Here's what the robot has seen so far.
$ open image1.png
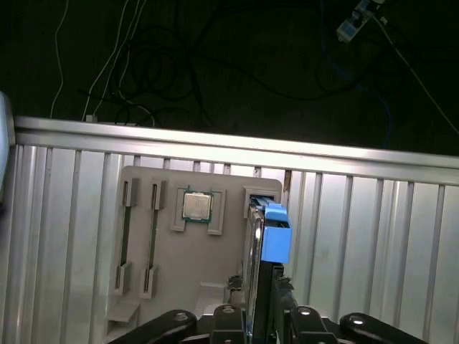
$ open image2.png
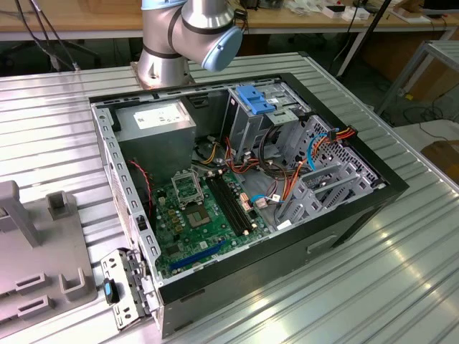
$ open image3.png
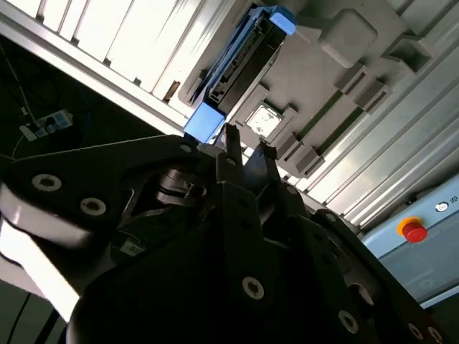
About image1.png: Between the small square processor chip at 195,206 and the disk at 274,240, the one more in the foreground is the disk.
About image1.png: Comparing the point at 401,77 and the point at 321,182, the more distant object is the point at 401,77.
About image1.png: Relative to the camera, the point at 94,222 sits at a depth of 38cm.
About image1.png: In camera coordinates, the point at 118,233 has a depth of 36cm.
